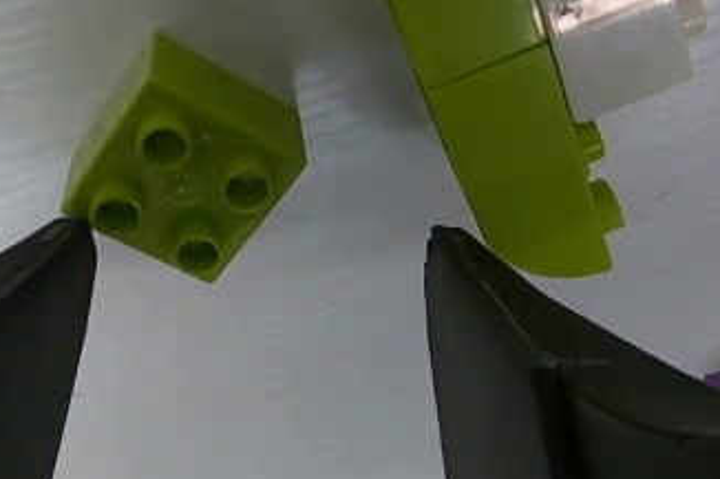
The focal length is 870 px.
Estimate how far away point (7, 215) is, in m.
0.17
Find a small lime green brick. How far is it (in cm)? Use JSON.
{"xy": [191, 151], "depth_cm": 14.2}
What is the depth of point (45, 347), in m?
0.12
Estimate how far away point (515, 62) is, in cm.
12.7
